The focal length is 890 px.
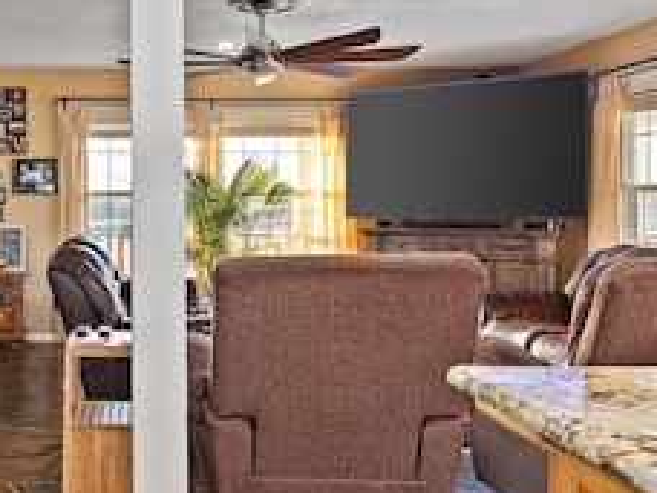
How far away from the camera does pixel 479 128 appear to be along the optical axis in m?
6.76

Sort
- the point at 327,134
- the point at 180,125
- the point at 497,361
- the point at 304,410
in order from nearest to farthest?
1. the point at 180,125
2. the point at 304,410
3. the point at 497,361
4. the point at 327,134

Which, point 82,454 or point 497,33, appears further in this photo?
point 497,33

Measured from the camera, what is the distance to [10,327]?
6.89 meters

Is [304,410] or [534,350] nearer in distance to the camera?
[304,410]

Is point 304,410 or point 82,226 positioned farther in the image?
point 82,226

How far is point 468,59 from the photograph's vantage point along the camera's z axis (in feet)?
24.1

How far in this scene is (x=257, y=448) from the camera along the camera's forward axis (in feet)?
9.71

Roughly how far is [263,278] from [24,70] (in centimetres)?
508

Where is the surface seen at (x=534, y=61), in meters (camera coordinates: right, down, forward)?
(1.54, -1.47, 7.54)

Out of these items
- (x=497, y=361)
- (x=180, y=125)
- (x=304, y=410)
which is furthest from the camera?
(x=497, y=361)

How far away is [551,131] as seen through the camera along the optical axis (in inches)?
258

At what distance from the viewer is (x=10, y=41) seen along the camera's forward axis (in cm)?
572

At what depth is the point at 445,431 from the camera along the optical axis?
3.07 metres

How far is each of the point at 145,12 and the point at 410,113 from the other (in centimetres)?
489

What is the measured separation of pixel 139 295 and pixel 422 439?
1.15m

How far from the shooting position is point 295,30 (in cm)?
605

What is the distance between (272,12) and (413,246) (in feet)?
8.87

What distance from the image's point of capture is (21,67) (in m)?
6.81

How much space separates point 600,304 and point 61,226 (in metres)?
5.23

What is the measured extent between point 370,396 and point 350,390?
0.07 metres

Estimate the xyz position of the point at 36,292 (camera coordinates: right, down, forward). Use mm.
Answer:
(-2465, 394, 7175)

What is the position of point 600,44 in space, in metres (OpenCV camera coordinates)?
(1.81, -1.41, 6.73)
